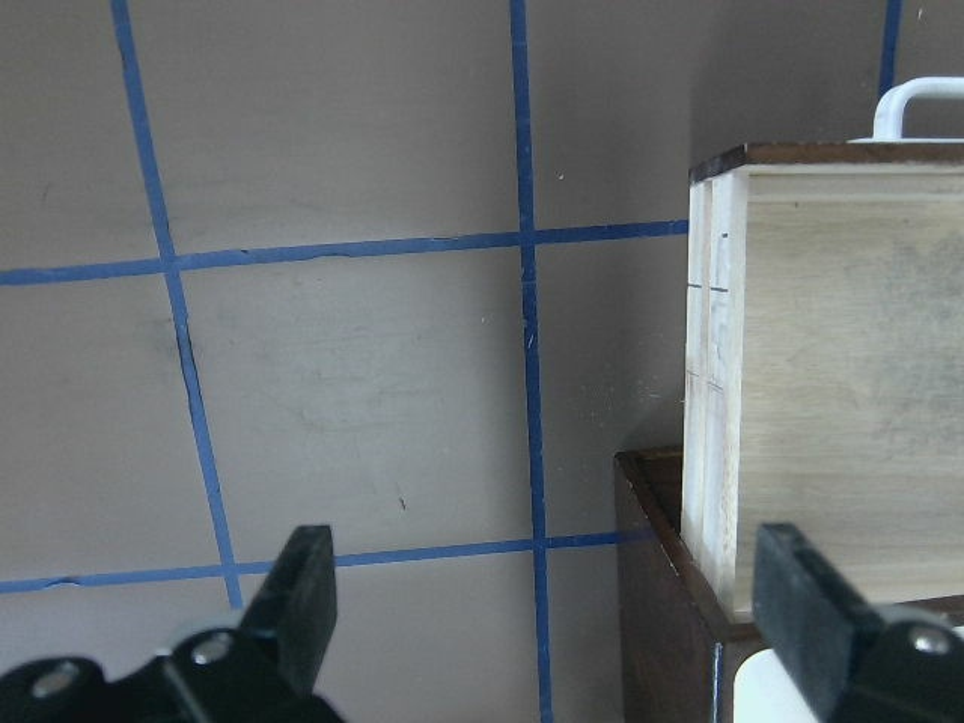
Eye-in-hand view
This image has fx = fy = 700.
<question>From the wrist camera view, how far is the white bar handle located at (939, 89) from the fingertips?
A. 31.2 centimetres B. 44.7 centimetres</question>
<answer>A.</answer>
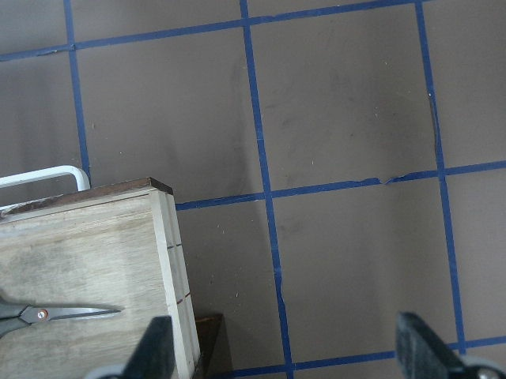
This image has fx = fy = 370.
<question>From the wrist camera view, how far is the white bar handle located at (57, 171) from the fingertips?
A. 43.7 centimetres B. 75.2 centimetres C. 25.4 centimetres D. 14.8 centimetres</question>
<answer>A.</answer>
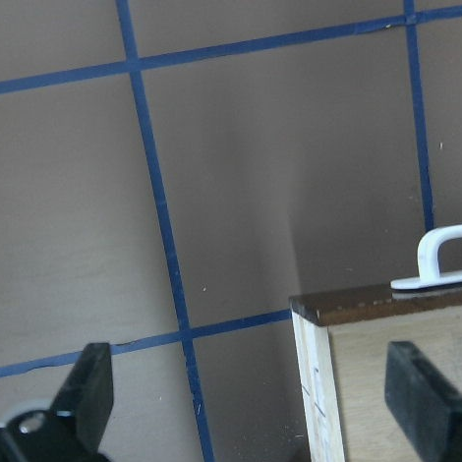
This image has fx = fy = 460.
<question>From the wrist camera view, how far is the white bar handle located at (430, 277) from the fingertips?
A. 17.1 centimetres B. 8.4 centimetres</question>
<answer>A.</answer>
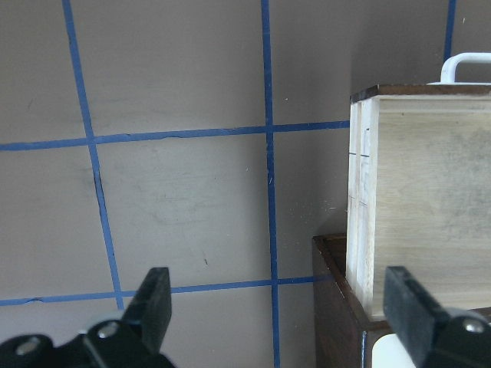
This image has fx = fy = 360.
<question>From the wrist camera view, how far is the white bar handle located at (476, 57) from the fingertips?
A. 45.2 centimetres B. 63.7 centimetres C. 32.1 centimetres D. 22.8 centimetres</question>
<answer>C.</answer>
